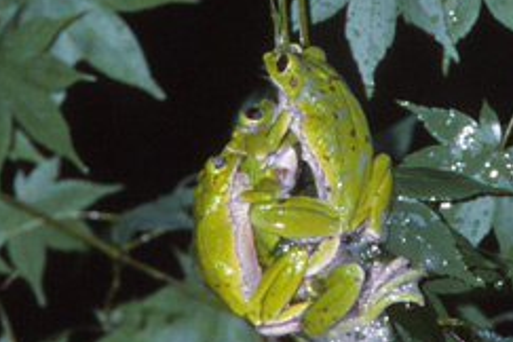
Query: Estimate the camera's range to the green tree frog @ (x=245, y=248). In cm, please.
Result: 40.5
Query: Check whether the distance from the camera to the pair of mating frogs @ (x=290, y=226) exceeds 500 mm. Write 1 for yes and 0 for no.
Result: 0
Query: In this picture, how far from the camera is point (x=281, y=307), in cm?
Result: 39.8
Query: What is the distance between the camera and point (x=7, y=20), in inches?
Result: 23.6
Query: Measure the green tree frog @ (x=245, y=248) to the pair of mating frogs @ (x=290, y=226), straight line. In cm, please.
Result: 1.9
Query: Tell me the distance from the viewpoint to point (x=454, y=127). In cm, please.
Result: 49.5
